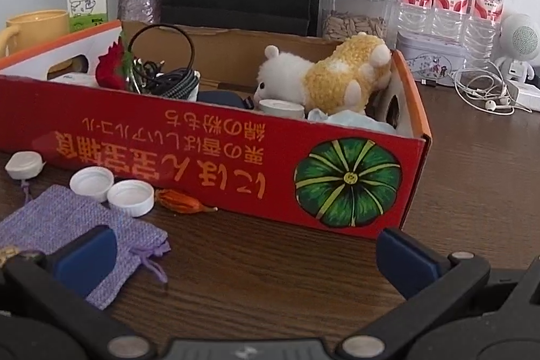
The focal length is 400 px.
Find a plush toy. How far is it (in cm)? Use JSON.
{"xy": [341, 83], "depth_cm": 33.1}
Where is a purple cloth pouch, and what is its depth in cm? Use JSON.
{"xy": [57, 216], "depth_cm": 21.6}
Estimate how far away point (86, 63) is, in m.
0.40
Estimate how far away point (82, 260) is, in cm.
10.2
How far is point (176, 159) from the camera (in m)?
0.24
